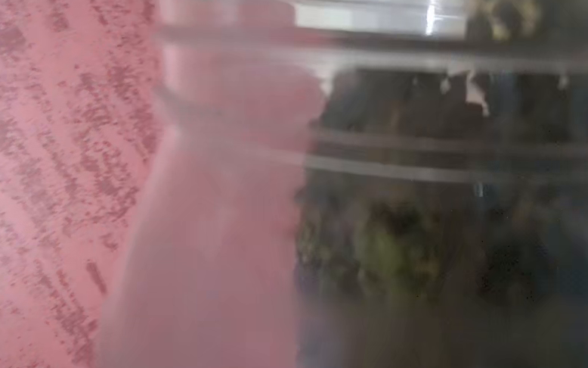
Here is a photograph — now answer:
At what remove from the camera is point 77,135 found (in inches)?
17.04

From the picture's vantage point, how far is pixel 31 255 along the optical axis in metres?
0.44

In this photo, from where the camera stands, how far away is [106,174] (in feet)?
1.46

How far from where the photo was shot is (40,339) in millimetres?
460

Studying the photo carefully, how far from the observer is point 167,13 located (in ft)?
1.33

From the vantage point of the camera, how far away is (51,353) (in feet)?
1.53

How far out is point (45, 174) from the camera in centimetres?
43.3
